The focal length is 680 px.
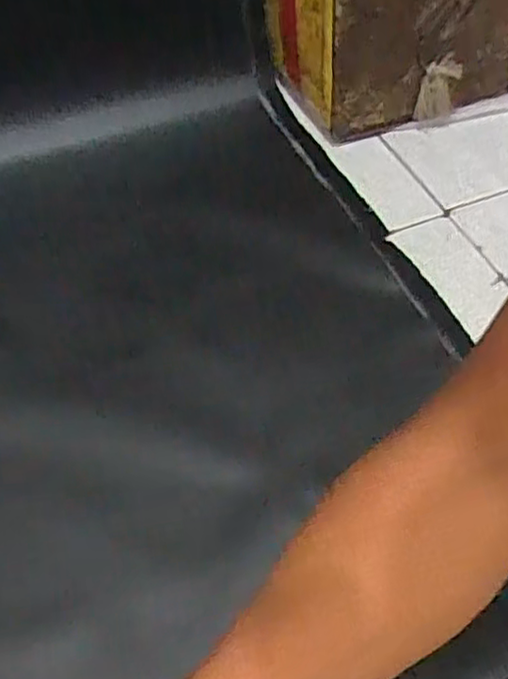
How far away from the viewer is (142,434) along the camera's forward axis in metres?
0.55

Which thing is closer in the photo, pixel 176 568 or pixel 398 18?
pixel 176 568

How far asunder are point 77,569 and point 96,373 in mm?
167

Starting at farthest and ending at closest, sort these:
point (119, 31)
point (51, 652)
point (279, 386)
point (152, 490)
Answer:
point (119, 31), point (279, 386), point (152, 490), point (51, 652)

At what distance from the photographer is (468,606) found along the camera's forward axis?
323 millimetres

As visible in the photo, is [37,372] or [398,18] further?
[398,18]

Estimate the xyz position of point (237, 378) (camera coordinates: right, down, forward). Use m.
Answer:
(-0.013, 0.034, 0.582)

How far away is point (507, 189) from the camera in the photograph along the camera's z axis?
70.1 centimetres

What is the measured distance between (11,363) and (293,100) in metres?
0.41

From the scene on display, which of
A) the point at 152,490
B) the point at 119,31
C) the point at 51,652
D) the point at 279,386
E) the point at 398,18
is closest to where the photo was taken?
the point at 51,652

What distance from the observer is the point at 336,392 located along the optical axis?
559 mm

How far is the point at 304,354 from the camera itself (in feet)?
1.96

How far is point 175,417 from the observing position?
558 millimetres

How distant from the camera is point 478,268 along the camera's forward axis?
63.5 centimetres

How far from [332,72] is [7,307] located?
0.40 m

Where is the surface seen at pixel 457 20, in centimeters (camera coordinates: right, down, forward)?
(21.1, -32.7, 69.8)

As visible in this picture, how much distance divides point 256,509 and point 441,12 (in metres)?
0.52

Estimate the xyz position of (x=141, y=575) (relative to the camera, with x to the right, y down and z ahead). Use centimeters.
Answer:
(-7.9, 16.8, 48.4)

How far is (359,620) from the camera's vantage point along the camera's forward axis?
0.31m

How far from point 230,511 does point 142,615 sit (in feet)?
0.30

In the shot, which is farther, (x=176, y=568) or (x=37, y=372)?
(x=37, y=372)

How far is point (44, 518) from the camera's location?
1.655 ft

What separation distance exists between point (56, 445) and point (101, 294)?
0.15m
